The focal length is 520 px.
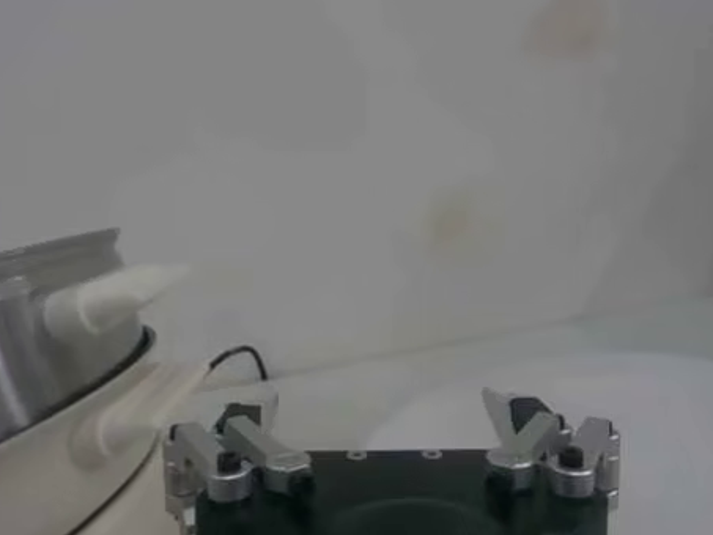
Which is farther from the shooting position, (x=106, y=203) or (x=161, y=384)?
(x=106, y=203)

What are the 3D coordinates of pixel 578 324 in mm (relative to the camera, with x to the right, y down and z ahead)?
(249, 64, 578)

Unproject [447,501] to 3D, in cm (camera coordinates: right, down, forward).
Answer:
(2.5, 6.4, 13.9)

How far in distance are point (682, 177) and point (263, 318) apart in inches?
19.30

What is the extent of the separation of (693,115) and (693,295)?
7.79 inches

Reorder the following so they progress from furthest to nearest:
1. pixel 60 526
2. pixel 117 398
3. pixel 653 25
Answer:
pixel 653 25
pixel 117 398
pixel 60 526

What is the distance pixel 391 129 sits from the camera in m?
0.557

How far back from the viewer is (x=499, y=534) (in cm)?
12.7

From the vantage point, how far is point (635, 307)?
1.927ft

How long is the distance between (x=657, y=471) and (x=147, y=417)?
0.973ft

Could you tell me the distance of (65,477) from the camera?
0.230 meters

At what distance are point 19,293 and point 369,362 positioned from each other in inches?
16.32

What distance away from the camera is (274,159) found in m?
0.568

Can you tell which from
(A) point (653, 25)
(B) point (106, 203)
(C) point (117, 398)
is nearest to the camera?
(C) point (117, 398)

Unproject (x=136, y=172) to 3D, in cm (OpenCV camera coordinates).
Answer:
(-24.8, -10.7, 58.5)

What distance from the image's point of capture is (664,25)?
1.738 feet

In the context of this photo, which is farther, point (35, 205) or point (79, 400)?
point (35, 205)

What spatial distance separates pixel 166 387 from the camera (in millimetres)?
277

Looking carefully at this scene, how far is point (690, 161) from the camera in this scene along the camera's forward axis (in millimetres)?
556

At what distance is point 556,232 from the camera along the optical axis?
0.575 m

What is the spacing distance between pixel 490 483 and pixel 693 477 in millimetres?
228

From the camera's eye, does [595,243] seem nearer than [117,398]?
No

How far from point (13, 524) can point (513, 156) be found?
1.705 ft
